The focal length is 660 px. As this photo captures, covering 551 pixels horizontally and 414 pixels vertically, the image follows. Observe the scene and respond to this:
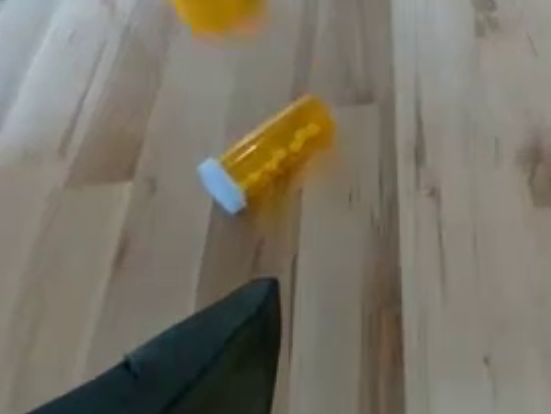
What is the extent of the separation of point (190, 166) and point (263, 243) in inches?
2.60

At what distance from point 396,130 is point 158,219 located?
12.1 cm

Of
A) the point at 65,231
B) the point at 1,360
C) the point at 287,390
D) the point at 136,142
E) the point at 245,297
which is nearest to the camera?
the point at 245,297

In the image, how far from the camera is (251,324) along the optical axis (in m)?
0.09

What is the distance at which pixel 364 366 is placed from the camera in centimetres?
24.8

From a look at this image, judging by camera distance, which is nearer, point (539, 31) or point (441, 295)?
point (441, 295)

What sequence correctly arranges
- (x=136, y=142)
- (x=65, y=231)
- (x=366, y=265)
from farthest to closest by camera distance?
1. (x=136, y=142)
2. (x=65, y=231)
3. (x=366, y=265)

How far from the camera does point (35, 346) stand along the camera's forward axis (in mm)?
303

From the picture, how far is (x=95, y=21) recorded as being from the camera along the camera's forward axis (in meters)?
0.44

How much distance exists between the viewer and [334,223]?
0.957 feet

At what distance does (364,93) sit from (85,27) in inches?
8.09

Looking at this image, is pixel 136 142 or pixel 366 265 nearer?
pixel 366 265

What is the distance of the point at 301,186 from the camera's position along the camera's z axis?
310 millimetres

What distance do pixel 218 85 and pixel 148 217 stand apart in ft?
0.29

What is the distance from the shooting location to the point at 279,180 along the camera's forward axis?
1.036ft

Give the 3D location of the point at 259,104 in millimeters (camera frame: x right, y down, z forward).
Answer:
(-7, -54, 352)

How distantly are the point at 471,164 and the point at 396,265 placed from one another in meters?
0.06

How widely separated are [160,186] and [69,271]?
57 mm

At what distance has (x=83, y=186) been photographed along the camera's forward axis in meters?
0.35

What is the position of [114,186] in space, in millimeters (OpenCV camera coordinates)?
(-79, -10, 347)

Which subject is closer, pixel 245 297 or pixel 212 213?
pixel 245 297

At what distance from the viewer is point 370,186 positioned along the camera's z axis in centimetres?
29.8

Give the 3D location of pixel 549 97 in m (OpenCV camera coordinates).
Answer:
(0.131, -0.052, 0.295)
